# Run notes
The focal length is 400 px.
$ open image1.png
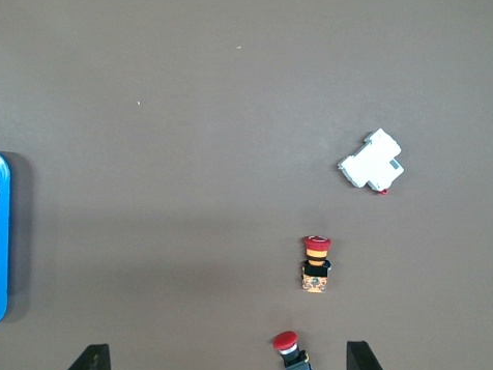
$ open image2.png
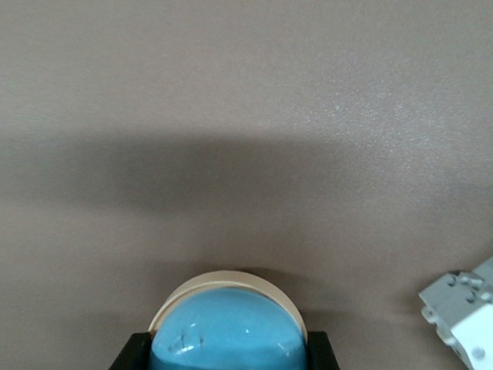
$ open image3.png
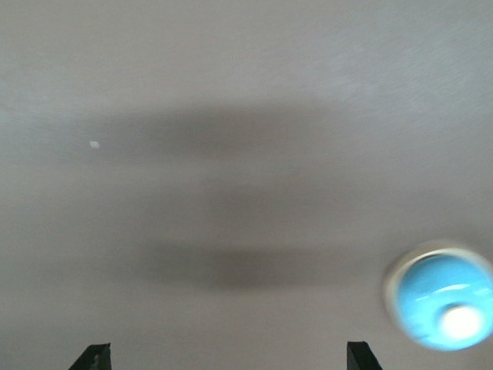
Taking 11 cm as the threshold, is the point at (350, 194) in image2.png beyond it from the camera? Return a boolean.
true
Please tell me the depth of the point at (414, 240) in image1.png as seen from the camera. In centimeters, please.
It's roughly 58.1 cm from the lens.
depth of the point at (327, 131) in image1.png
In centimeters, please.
Its depth is about 58.4 cm.
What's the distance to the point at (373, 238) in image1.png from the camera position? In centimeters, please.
It's about 58.5 cm away.
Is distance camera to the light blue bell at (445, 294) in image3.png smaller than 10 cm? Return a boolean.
false
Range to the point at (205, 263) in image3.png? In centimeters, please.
The point at (205, 263) in image3.png sits about 27.4 cm away.
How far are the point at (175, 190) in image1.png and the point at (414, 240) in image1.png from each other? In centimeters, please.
Straight line: 36.2 cm.
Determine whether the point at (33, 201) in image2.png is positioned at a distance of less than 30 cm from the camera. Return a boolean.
true
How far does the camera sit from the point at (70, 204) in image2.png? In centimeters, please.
It's roughly 17.3 cm from the lens.
